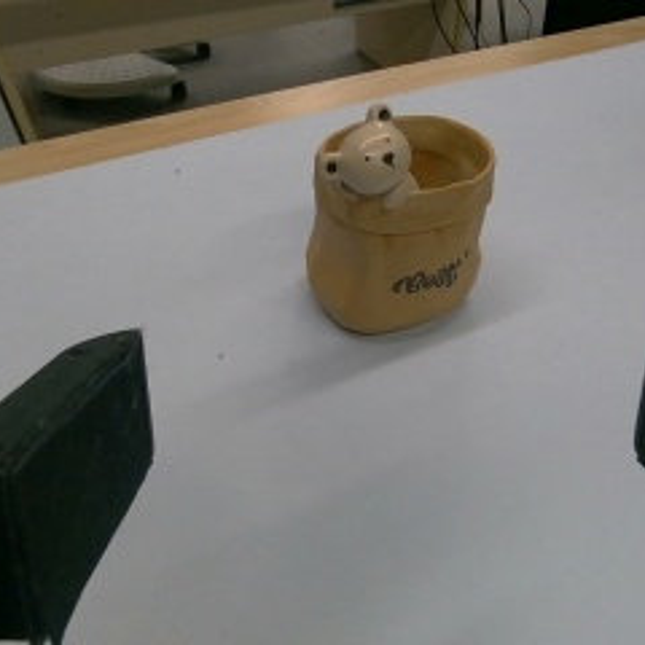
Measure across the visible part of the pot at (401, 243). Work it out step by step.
Actual span ≈ 10.5 cm
Edge pixels: (375, 334), (414, 117)
Span in the image = √((414 − 375)² + (334 − 117)²) = 220 px
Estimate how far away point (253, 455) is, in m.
0.234
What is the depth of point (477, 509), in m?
0.216
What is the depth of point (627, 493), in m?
0.220
